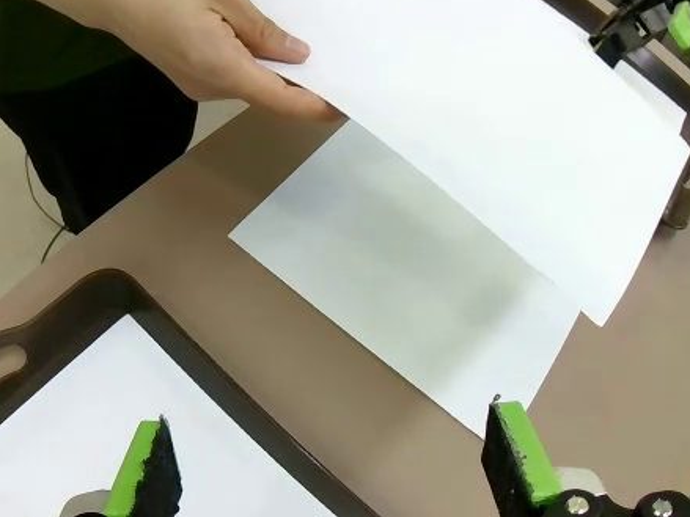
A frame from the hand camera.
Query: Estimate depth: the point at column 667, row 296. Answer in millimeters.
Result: It's 564 mm away.
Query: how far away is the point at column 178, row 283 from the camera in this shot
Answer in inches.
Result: Roughly 17.7 in.
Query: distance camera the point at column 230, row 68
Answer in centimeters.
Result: Roughly 27.7 cm from the viewpoint.
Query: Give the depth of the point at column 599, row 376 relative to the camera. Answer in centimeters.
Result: 50.1 cm, roughly.
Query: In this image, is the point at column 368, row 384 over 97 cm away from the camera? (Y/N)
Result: N
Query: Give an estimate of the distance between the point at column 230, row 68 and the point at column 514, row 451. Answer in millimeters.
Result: 235 mm
